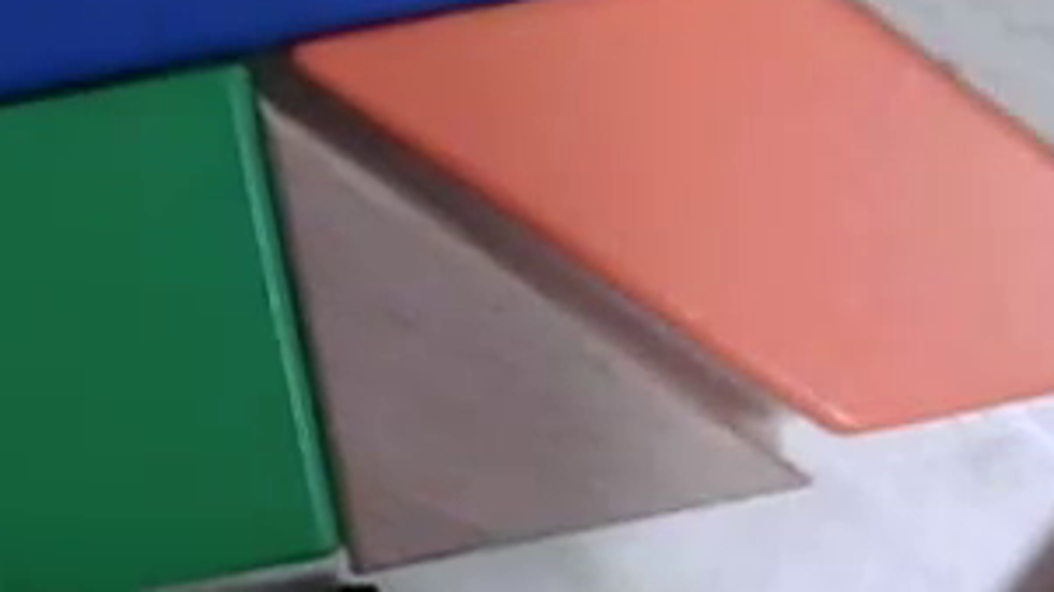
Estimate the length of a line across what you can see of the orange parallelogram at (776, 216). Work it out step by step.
Physical size: about 2.5 cm
Edge pixels: (694, 339), (896, 40)
Size in the image = sqrt((896 - 694)^2 + (339 - 40)^2) = 361 px
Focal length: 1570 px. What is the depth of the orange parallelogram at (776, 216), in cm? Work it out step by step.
Depth = focal length * physical size / size in the image = 1570 * 2.5 / 361 = 10.9 cm
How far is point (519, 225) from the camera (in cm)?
11.6
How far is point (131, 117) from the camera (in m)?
0.108
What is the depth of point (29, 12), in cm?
10.7
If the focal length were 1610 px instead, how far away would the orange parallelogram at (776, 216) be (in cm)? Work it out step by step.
Depth = focal length * physical size / size in the image = 1610 * 2.5 / 361 = 11.1 cm
